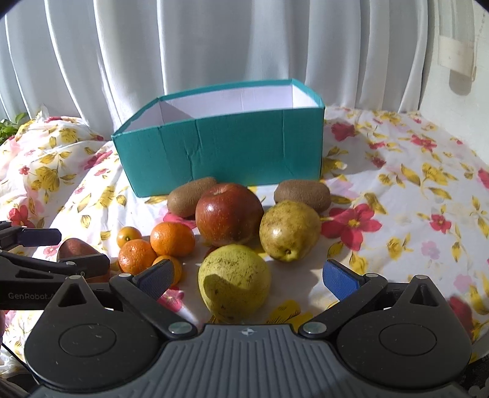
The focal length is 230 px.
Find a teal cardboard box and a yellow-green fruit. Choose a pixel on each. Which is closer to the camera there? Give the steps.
Teal cardboard box: pixel (247, 133), depth ≈ 25.9 cm
Yellow-green fruit: pixel (235, 278), depth ≈ 15.4 cm
Comparison: 15.4 < 25.9
Answer: yellow-green fruit
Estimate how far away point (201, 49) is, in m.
0.42
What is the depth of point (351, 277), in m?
0.10
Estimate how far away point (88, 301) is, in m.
0.06
